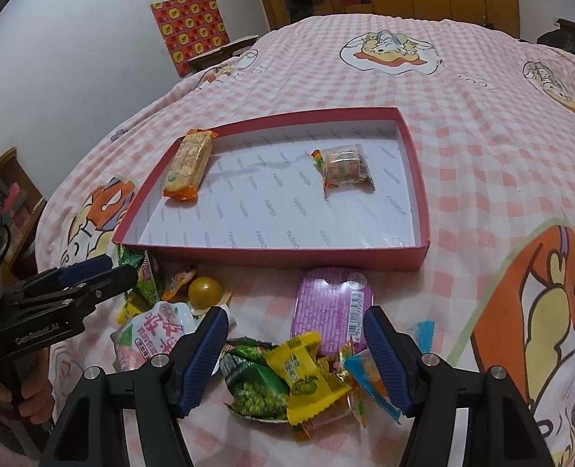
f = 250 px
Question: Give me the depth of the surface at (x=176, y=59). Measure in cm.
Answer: 160.5

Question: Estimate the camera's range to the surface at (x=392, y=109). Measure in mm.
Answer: 222

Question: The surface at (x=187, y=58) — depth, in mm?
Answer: 1700

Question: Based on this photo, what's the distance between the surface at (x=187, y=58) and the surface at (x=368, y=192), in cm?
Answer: 233.7

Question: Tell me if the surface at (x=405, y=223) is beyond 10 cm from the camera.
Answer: Yes.

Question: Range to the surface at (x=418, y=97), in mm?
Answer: 318

